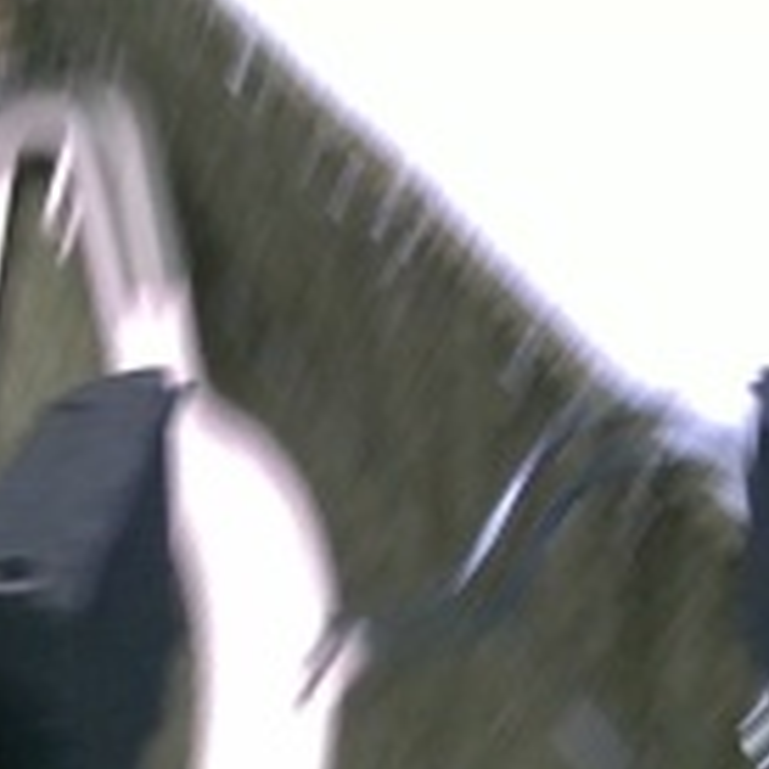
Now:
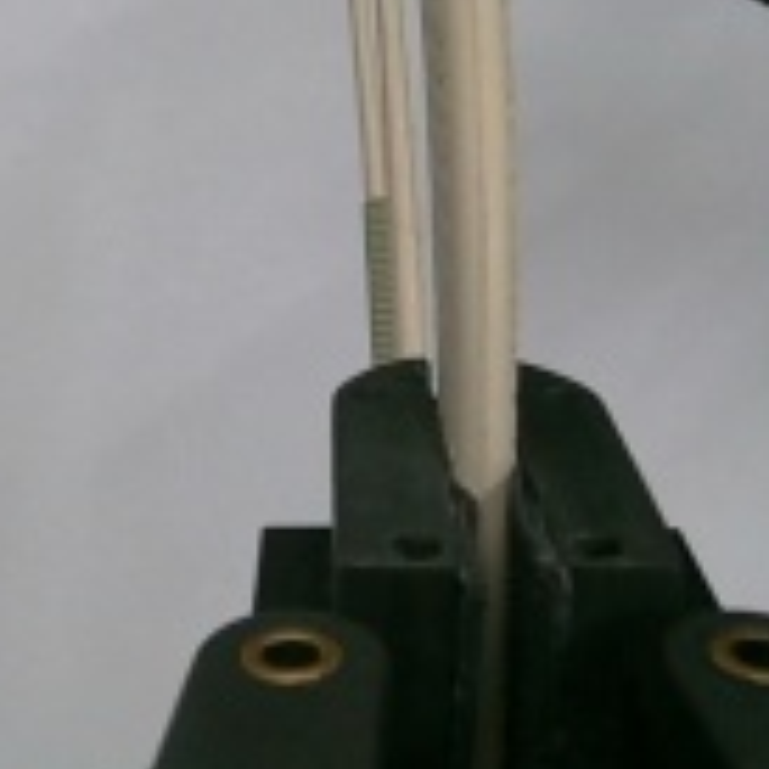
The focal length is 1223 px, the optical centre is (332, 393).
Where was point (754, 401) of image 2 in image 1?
out of view
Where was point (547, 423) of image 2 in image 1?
on the gripper
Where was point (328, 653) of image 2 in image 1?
on the gripper
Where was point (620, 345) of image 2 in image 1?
out of view
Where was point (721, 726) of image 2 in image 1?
on the gripper
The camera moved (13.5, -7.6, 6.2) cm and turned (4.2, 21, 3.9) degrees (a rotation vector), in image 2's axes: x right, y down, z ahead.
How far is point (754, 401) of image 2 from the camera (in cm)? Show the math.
In image 1: out of view, so can't triangulate
Depth ≈ 39.7 cm
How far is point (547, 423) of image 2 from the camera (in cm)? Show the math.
In image 1: it moves with the camera, so can't triangulate
Depth ≈ 9.7 cm
